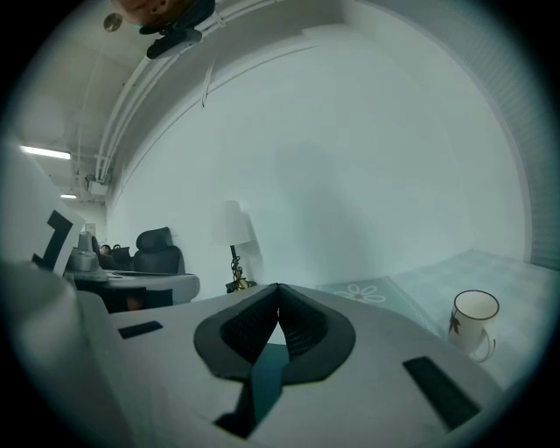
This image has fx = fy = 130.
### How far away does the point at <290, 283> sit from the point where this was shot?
50.9 centimetres

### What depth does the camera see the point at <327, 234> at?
46.8 centimetres

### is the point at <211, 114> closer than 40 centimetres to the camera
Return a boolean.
false

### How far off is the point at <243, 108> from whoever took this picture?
60.7 centimetres

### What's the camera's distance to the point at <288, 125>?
51.8 centimetres

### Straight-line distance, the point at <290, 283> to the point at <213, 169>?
68.3 centimetres

